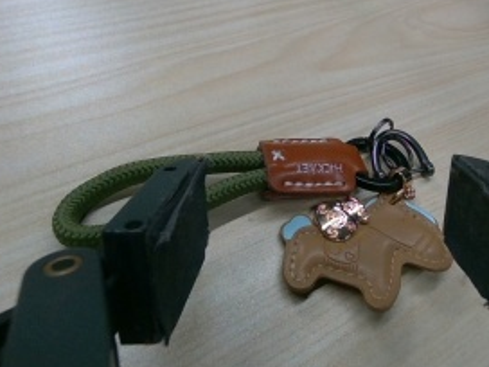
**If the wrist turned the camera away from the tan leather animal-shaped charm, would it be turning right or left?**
left

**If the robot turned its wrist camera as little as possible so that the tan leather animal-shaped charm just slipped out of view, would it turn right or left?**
left

